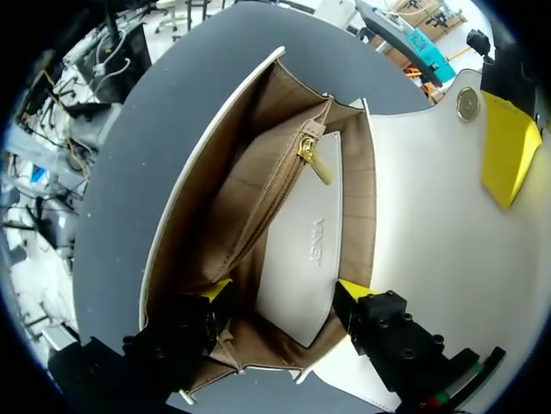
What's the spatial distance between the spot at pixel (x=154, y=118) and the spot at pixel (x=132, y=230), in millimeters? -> 134 mm
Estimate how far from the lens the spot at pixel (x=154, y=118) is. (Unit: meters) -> 0.169 m
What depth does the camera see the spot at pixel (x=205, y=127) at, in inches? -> 7.3 in
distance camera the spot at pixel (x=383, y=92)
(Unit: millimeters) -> 290 mm
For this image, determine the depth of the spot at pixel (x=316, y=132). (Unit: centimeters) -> 8.3 cm
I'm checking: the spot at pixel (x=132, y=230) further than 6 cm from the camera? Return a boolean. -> true
